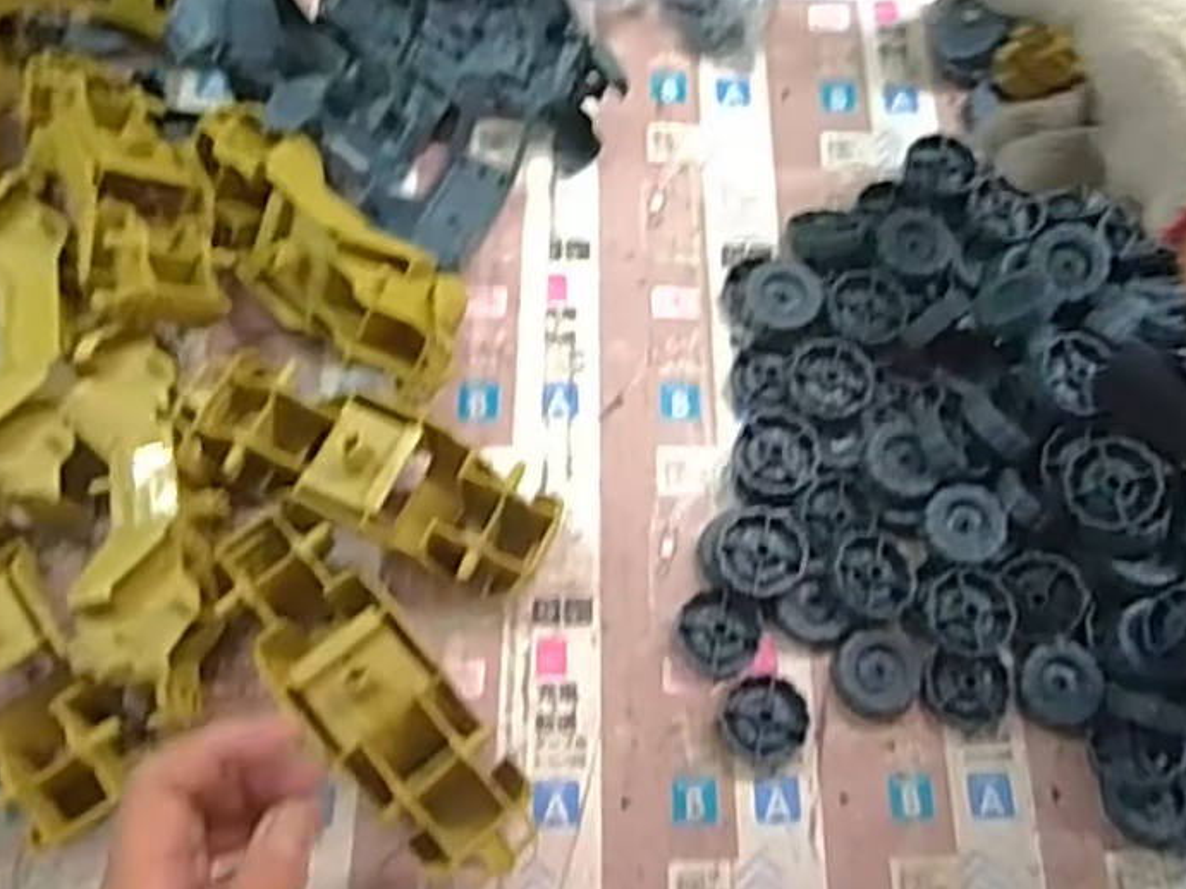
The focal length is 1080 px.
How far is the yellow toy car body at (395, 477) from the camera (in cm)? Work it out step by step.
Endpoints: (186, 401), (547, 546)
Actual span ≈ 17.5 cm
Span in pixels = √((547 − 186)² + (546 − 401)²) = 389 px
Distance = focal length × actual span ÷ span in pixels = 1080 × 17.5 ÷ 389 = 48.6 cm
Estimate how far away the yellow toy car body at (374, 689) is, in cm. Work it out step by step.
Endpoints: (236, 523), (510, 869)
Actual span ≈ 18.5 cm
Span in pixels = √((510 − 236)² + (869 − 523)²) = 441 px
Distance = focal length × actual span ÷ span in pixels = 1080 × 18.5 ÷ 441 = 45.3 cm
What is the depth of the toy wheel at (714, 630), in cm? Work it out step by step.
Endpoints: (718, 588), (718, 683)
Actual span ≈ 4.2 cm
Span in pixels = 683 − 588 = 95 px
Distance = focal length × actual span ÷ span in pixels = 1080 × 4.2 ÷ 95 = 47.7 cm
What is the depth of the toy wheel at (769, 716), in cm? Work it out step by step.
Endpoints: (764, 673), (764, 770)
Actual span ≈ 4.3 cm
Span in pixels = 770 − 673 = 97 px
Distance = focal length × actual span ÷ span in pixels = 1080 × 4.3 ÷ 97 = 47.9 cm
